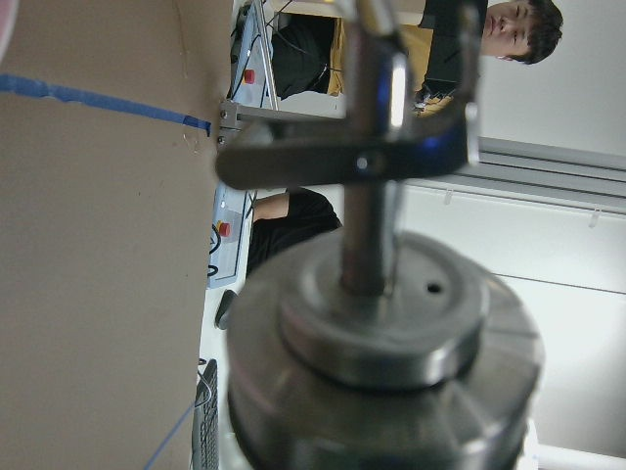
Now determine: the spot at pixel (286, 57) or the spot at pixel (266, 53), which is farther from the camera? the spot at pixel (286, 57)
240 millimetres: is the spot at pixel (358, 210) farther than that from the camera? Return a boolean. false
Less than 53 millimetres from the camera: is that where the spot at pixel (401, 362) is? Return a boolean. false
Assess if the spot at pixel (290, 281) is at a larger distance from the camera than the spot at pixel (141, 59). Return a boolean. false
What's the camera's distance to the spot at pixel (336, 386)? 112 millimetres
